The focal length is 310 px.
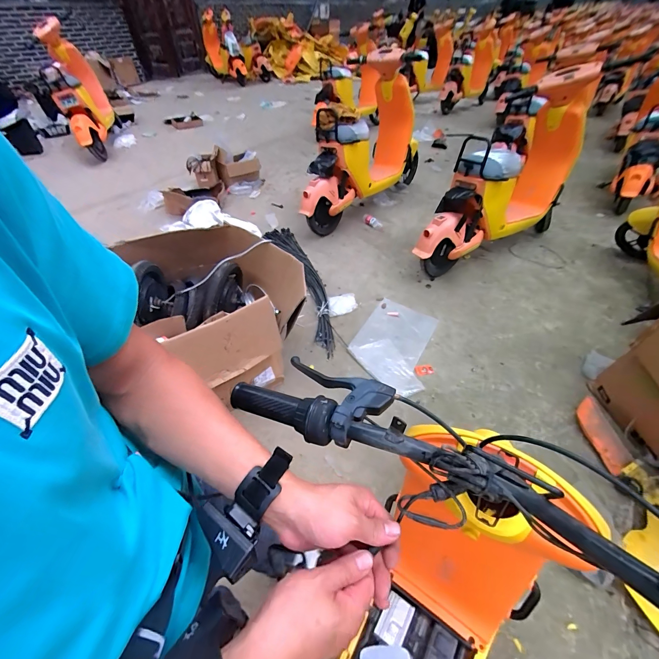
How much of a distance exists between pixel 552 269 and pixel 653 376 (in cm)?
113.1

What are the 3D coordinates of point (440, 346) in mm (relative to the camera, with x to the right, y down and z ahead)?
(625, 95, 1744)

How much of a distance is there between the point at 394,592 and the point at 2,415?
1007 mm

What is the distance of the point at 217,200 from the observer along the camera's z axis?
7.684 ft

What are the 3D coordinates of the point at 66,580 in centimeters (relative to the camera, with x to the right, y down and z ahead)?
(-15.7, 15.0, 18.5)

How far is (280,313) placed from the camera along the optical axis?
5.427 feet

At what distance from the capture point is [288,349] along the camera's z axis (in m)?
1.772

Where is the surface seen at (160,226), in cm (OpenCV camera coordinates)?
(-133.4, -81.1, 245.1)

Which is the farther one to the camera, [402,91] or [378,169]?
[378,169]

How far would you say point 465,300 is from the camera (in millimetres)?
2002

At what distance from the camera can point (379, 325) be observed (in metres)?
1.819

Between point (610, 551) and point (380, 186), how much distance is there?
2.480 m

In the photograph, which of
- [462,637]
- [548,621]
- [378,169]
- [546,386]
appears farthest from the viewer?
[378,169]

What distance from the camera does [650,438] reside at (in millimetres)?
1279

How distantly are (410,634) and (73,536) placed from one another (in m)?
0.948

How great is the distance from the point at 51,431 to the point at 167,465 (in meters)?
0.200

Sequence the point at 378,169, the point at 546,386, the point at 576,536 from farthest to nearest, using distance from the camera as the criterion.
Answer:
the point at 378,169, the point at 546,386, the point at 576,536

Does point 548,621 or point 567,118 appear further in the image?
point 567,118

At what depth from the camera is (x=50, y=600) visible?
178 mm

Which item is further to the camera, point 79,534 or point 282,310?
point 282,310

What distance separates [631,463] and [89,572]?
1819 mm

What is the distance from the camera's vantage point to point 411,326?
1.848 m

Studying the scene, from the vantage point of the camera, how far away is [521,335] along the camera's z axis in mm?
1805
